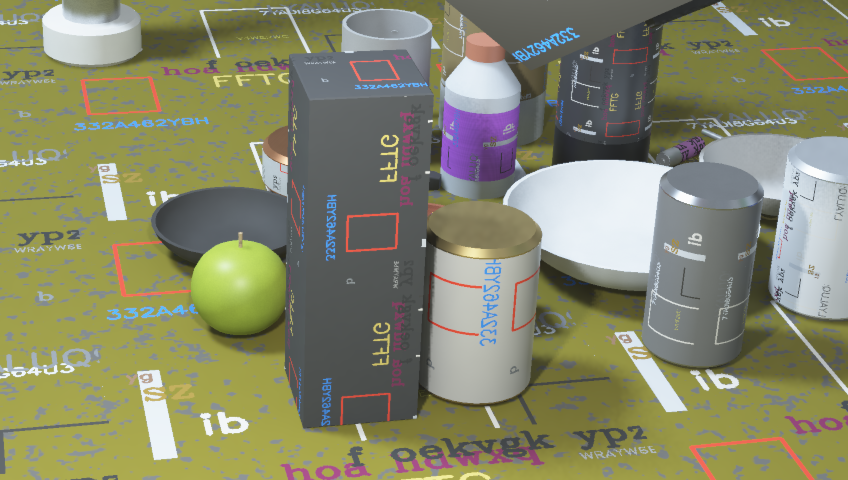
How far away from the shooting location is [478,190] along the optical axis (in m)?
1.39

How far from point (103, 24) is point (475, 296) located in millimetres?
640

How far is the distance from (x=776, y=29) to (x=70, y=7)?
0.68m

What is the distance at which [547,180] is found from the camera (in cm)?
134.9

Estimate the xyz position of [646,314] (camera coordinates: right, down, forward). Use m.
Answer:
(0.146, 0.049, 1.184)

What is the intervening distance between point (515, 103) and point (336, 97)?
39.1cm

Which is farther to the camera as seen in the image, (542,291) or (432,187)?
(432,187)

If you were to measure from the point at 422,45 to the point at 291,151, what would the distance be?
35.9cm

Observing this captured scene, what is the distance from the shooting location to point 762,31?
69.29 inches

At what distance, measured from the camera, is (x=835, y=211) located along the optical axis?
119.9 centimetres

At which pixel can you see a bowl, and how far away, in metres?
[221, 220], 1.320 metres

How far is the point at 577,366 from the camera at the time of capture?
117.0 cm

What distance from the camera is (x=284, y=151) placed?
4.484 ft

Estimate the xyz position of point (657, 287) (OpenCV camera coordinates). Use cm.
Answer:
(15.0, 3.1, 116.3)

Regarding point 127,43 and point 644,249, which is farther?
point 127,43

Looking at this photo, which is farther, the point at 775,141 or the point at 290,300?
the point at 775,141

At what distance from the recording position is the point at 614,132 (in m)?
1.39

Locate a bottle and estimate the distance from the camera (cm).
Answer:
(480,123), 136.1 cm

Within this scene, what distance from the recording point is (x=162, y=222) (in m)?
1.29
